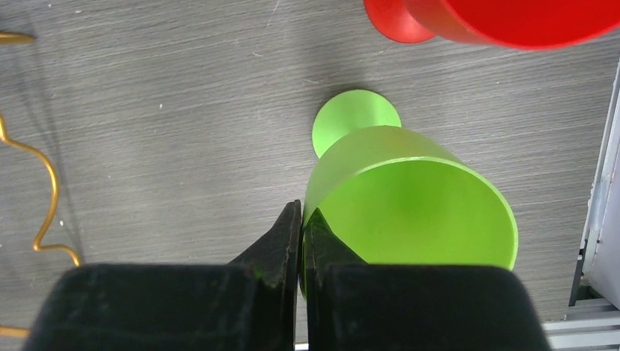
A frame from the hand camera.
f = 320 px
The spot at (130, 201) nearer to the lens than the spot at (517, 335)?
No.
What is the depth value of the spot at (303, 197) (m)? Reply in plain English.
0.308 metres or so.
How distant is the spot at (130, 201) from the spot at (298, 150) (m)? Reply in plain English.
That's roughly 0.175 metres.
